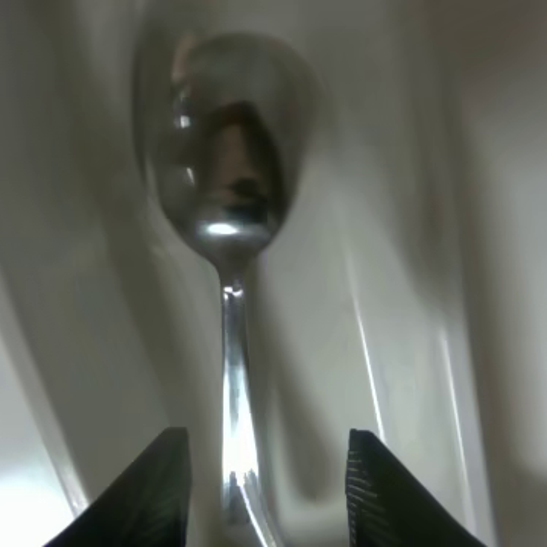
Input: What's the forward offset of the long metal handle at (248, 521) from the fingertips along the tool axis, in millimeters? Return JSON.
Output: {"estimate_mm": 57}
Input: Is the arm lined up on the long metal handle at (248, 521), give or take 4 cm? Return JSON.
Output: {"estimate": false}
